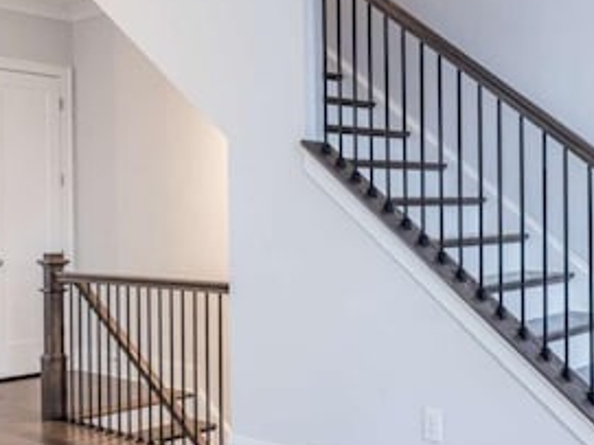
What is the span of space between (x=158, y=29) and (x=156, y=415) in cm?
262

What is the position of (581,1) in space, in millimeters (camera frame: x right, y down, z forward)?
(1271, -989, 3774)

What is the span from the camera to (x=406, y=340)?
3306 mm

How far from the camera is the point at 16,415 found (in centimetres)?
529

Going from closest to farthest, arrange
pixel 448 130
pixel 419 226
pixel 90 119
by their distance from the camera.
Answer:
pixel 419 226, pixel 448 130, pixel 90 119

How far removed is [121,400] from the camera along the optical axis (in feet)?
18.3

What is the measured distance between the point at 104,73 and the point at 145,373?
2495 mm

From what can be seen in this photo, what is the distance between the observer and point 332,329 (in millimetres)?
3603

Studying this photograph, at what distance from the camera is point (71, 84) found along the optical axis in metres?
6.81

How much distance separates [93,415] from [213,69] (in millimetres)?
2260

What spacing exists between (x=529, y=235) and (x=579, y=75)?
30.1 inches

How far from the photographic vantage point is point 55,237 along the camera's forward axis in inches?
263

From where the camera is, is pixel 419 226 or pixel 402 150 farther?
pixel 402 150

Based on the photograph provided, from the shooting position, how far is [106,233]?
6.62 meters

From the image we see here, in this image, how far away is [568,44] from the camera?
3825 millimetres

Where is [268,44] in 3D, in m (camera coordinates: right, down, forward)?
(-0.12, -0.78, 3.85)

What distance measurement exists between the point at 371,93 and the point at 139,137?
2.32m

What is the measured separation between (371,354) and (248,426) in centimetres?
83

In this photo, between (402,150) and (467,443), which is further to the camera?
(402,150)

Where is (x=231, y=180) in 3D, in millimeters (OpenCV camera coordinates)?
(-293, -191, 4058)

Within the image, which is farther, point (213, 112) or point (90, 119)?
point (90, 119)

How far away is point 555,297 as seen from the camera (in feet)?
12.2

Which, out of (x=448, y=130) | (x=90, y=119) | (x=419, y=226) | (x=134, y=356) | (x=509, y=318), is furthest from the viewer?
(x=90, y=119)
